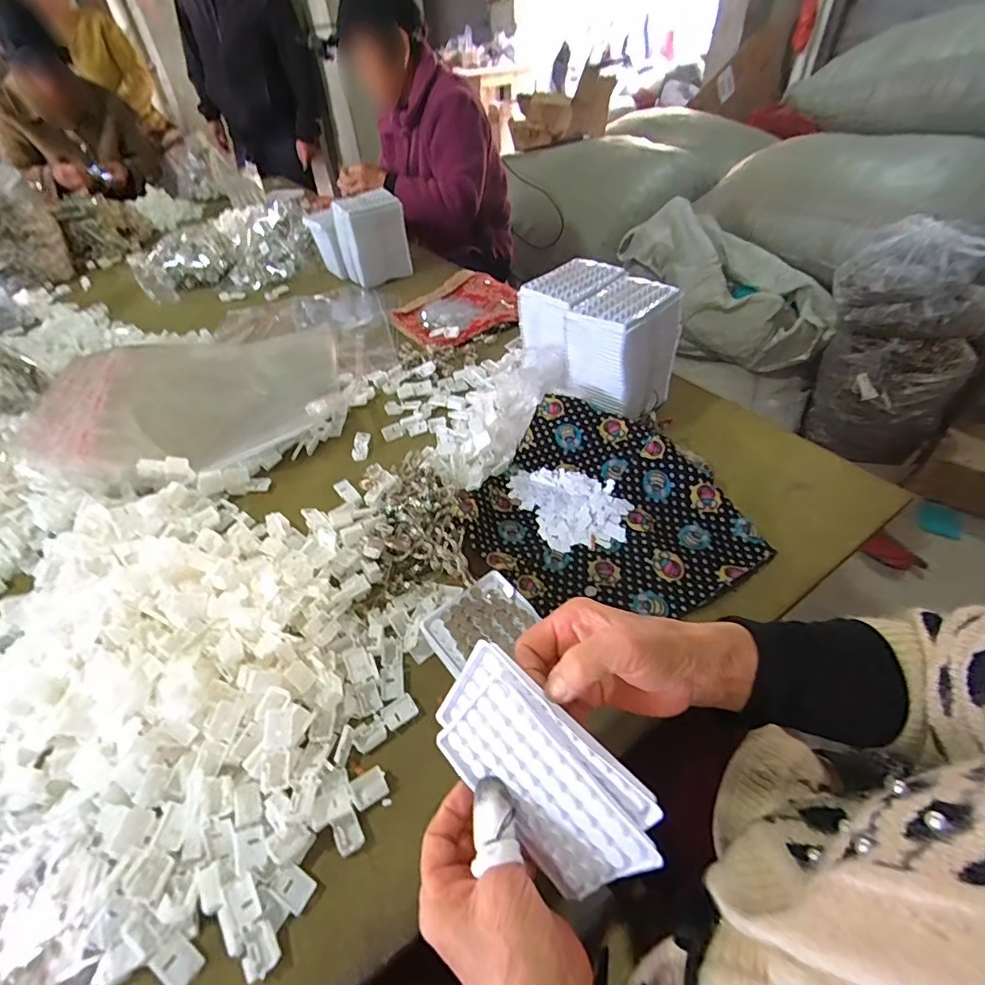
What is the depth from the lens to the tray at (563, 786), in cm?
29.1
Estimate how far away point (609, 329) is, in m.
0.592
